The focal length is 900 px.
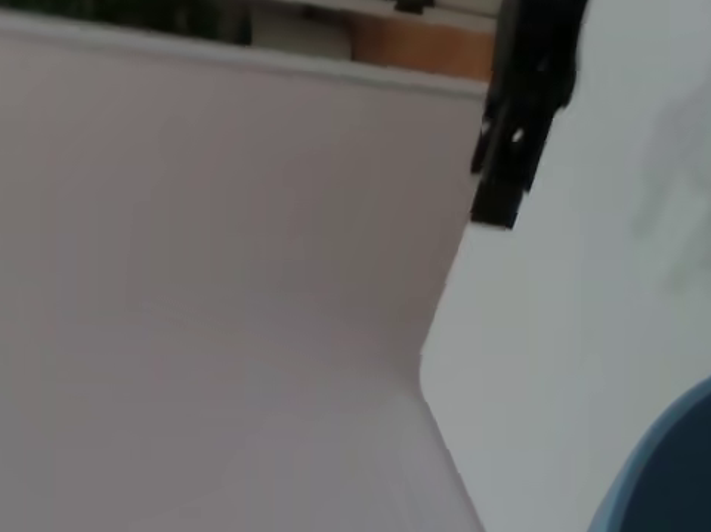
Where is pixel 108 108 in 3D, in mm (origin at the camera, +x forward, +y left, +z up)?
(1029, 284, 182)

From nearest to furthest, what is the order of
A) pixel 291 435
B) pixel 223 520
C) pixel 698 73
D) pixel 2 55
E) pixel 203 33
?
pixel 698 73 → pixel 223 520 → pixel 291 435 → pixel 2 55 → pixel 203 33

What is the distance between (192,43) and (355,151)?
0.325m

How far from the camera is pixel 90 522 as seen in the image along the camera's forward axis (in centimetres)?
55.9

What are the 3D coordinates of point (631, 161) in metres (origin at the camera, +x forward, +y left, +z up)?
(0.507, -0.154, 0.058)

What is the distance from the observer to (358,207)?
3.252 feet

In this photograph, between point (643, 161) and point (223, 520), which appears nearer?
point (643, 161)

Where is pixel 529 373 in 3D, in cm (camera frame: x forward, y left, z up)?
(59.5, -11.4, -7.0)

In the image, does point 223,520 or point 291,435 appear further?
point 291,435

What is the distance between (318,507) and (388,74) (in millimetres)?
881

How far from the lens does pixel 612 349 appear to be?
51.5cm

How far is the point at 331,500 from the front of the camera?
624 millimetres

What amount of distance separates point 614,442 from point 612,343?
55mm

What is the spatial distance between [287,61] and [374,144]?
0.827 ft

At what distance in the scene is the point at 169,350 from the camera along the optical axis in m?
0.709

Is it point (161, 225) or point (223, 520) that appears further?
point (161, 225)

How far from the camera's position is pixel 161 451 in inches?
24.47

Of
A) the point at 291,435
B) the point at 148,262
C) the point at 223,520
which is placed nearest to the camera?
the point at 223,520

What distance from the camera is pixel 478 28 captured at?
2.246 meters

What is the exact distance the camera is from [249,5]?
2.939m

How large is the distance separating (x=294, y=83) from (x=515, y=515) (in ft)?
2.572

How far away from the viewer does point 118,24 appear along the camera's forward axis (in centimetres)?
253.1

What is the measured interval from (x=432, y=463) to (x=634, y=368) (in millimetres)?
227
